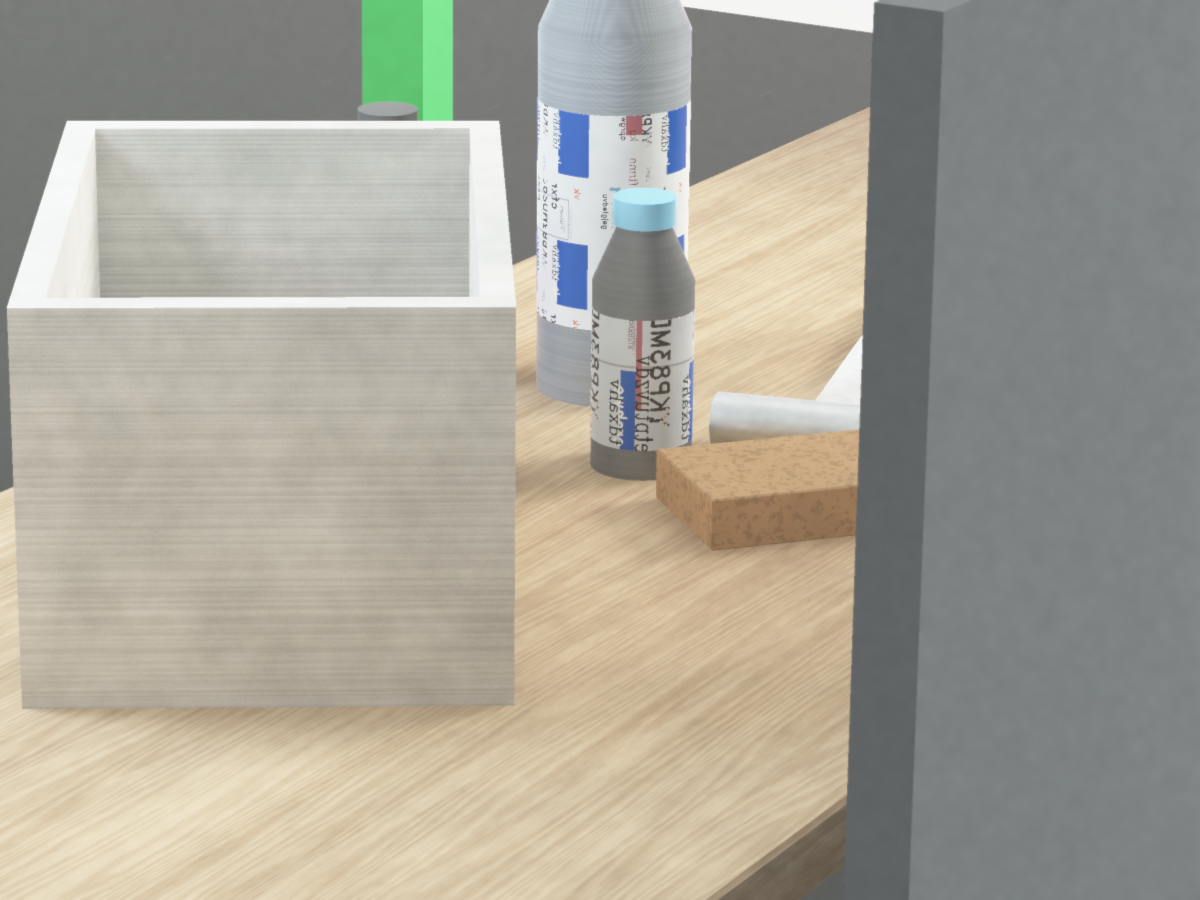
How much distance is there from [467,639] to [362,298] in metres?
0.147

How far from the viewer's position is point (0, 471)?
4661 mm

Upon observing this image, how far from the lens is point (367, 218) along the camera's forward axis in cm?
186.9

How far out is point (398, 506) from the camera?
5.288 feet

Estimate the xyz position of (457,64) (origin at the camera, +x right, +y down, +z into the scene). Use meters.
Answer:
(-0.235, -0.635, 6.617)

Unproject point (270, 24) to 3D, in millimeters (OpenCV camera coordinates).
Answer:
(-564, -729, 6881)

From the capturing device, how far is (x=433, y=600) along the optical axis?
5.333 ft

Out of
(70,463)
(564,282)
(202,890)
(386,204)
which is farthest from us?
(564,282)

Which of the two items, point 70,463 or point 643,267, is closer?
point 70,463

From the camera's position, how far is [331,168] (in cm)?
186.0

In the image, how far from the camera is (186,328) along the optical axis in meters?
1.584

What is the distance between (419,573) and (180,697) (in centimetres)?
11.1

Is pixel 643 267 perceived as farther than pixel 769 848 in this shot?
Yes

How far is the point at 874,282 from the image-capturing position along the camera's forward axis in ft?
3.460

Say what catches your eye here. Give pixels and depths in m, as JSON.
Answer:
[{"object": "box", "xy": [763, 489], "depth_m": 1.823}]

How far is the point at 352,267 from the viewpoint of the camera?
1.876 metres

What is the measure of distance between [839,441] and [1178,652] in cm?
64.4

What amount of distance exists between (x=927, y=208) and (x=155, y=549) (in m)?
0.639
